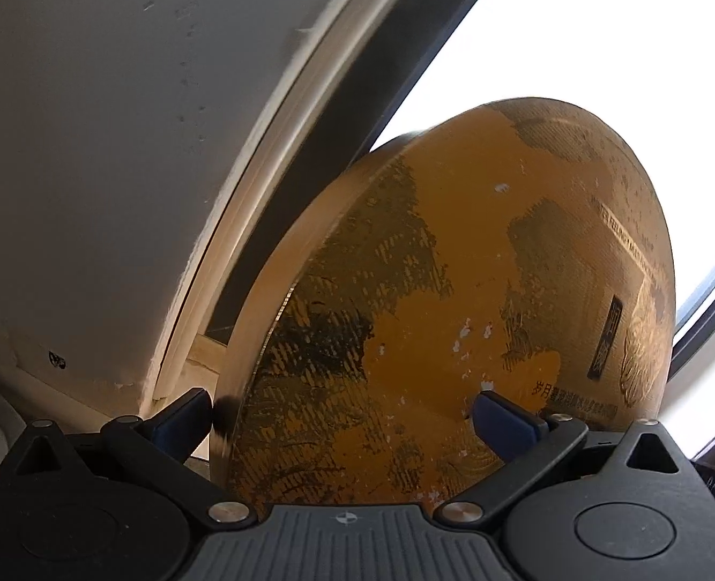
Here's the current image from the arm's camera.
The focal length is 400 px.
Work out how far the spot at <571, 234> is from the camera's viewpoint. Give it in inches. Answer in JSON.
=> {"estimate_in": 5.9}
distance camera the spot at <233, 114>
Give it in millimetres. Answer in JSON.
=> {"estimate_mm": 111}
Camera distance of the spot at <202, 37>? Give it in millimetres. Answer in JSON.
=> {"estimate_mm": 98}
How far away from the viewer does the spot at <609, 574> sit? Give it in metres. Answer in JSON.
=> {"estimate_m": 0.038}
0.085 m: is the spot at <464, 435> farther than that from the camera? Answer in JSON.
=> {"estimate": true}
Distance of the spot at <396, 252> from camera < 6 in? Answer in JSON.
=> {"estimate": true}
